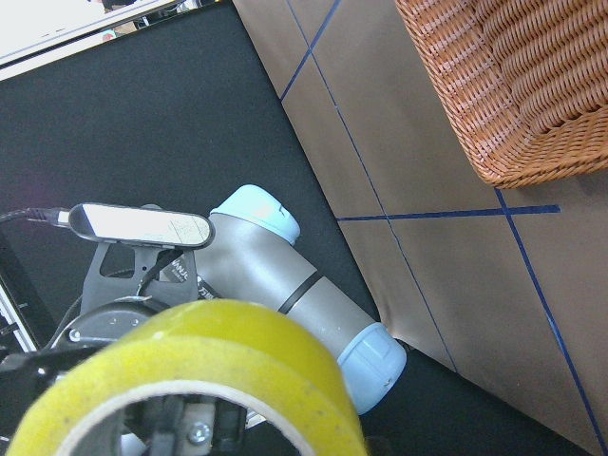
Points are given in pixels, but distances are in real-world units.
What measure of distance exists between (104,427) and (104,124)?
1.284 m

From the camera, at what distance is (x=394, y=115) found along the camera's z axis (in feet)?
2.426

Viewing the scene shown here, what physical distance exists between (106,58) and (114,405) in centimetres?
133.9

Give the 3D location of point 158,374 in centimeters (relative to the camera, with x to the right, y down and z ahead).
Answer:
(-3.8, 3.8, 11.2)

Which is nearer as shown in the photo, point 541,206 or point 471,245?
point 541,206

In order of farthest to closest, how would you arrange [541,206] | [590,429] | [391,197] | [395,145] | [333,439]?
[391,197]
[395,145]
[590,429]
[541,206]
[333,439]

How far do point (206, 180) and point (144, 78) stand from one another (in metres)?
0.338

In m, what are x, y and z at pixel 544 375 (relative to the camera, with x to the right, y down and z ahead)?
(0.372, 0.232, 0.680)

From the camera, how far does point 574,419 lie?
0.660 metres

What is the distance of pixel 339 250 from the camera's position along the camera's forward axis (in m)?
1.382

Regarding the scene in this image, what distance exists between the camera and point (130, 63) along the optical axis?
125.0 cm

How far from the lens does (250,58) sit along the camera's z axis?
132.1cm

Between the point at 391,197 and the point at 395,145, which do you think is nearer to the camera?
the point at 395,145

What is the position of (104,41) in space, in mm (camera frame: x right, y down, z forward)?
(-560, -516, 1220)

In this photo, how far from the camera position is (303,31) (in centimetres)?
92.5

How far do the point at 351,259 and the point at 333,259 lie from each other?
0.060m

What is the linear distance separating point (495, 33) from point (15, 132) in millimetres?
1237

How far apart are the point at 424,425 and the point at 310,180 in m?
0.754

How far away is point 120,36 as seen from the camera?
1.239 m

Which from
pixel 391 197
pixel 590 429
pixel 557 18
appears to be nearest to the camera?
pixel 557 18

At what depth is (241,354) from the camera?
115mm

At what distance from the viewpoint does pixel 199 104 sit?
1.295 m

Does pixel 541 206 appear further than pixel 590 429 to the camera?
No
